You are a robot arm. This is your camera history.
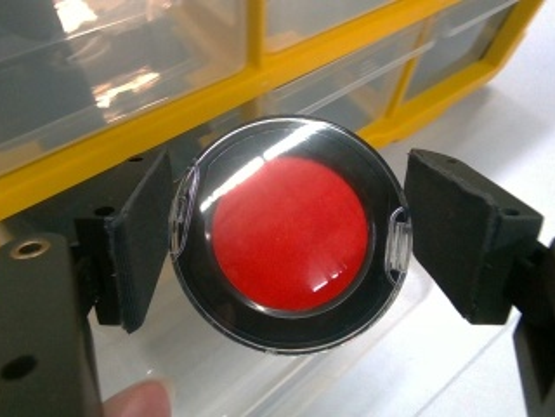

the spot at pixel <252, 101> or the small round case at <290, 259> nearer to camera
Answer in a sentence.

The small round case at <290, 259> is closer to the camera.

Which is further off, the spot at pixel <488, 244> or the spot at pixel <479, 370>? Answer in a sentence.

It would be the spot at pixel <479, 370>.

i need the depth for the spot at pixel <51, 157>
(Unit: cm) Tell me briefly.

Somewhere near 13.2cm.

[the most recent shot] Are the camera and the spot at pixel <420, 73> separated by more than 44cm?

no

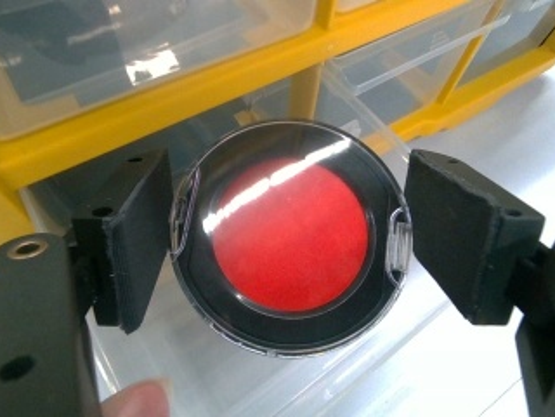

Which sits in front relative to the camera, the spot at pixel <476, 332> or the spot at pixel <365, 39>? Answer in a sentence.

The spot at pixel <365, 39> is the nearer one.

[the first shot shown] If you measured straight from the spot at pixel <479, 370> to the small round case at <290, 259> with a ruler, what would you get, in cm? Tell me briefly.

Just about 18.7cm.

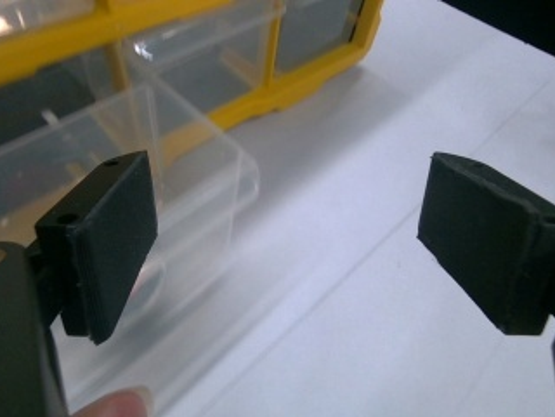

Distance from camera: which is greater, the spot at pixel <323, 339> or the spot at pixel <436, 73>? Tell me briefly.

the spot at pixel <436, 73>

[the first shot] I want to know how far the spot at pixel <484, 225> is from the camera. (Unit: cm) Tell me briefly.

Roughly 7.9cm.

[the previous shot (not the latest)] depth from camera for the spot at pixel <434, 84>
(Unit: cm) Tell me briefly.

About 24.3cm from the camera.

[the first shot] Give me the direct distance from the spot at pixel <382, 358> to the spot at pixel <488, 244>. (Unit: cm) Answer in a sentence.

It's about 15.8cm.

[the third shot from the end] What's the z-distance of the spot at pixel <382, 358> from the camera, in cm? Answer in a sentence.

That's 21.5cm.

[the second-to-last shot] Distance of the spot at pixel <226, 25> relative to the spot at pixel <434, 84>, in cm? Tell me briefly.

Straight line: 16.9cm.

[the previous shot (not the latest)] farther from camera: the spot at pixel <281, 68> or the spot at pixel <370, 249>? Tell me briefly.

the spot at pixel <281, 68>

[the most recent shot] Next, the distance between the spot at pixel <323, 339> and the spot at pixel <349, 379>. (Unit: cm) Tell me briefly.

Roughly 2.5cm.

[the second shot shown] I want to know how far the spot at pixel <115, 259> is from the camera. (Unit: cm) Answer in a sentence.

I'd say 7.5cm.

